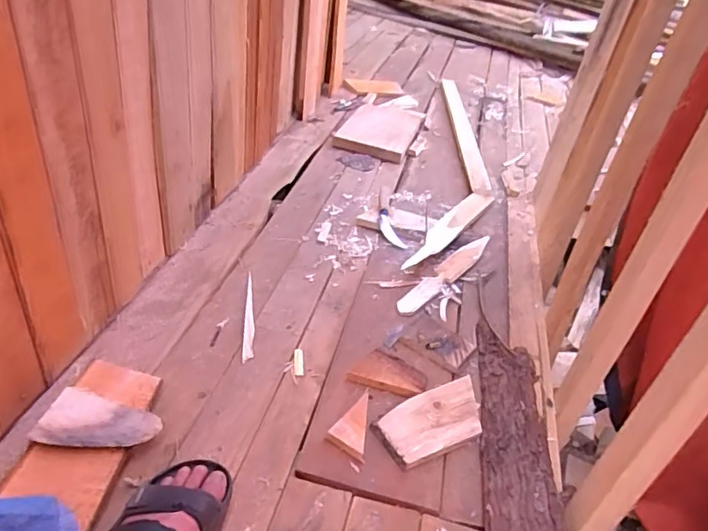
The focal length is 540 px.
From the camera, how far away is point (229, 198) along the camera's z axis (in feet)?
3.944

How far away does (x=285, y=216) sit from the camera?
3.888 ft

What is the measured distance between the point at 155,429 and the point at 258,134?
859mm

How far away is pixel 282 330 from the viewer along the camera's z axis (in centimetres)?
90.6

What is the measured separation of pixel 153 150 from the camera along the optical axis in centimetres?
91.1

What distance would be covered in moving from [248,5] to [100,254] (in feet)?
2.110

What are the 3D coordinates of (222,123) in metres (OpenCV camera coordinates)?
(-0.273, -0.296, 1.122)

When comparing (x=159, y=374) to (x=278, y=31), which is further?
(x=278, y=31)

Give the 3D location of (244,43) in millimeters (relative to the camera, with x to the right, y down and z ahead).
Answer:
(-236, -478, 1159)

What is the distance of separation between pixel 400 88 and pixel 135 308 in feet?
4.396

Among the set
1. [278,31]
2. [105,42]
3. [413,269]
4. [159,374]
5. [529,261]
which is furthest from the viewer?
[278,31]

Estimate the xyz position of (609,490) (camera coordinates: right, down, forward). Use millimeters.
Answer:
(291, 256, 613)

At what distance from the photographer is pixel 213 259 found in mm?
1030

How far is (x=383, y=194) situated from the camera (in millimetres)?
1274

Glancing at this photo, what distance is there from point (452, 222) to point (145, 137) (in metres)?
0.646

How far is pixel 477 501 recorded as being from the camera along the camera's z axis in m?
0.698

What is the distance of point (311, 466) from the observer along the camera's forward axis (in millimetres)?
708

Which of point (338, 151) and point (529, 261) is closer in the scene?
point (529, 261)

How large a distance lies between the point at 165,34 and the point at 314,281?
0.480m

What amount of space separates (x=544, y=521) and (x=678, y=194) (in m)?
0.416

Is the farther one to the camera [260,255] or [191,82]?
[260,255]

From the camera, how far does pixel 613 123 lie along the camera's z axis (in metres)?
1.003

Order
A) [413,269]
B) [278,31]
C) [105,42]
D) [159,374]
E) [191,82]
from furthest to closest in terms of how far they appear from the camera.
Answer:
[278,31]
[413,269]
[191,82]
[159,374]
[105,42]
